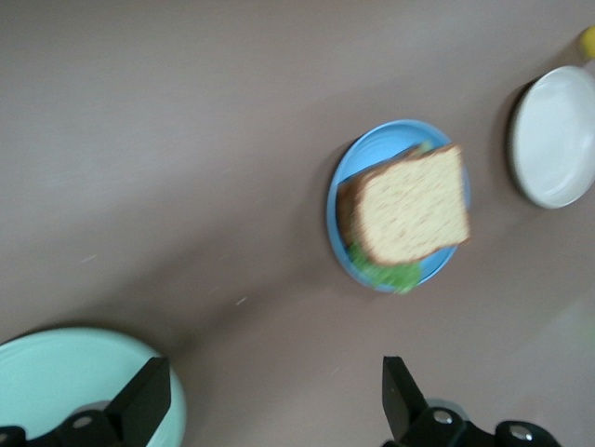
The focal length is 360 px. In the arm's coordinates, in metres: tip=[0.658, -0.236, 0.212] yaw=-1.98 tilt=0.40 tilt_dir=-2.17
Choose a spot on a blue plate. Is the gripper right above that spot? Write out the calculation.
Blue plate: pixel (393, 137)
Spot straight below the gripper: (208, 259)
Gap right in the image ≈ 0.223 m
Gap up in the image ≈ 0.123 m
Image right, in the arm's axes = (cos(yaw), sin(yaw)) = (cos(-1.98), sin(-1.98)) = (-0.398, -0.917)
Image up, in the arm's axes = (-sin(yaw), cos(yaw)) = (0.917, -0.398)
Move = gap right × image right + gap up × image up = 0.223 × (-0.398, -0.917) + 0.123 × (0.917, -0.398) = (0.024, -0.253) m
Target = tip + move = (0.658, -0.236) + (0.024, -0.253) = (0.682, -0.489) m
Length of the move = √(0.024² + (-0.253)²) = 0.254 m
Lined up (within 0.02 m)? 0.254 ≥ 0.02, so no
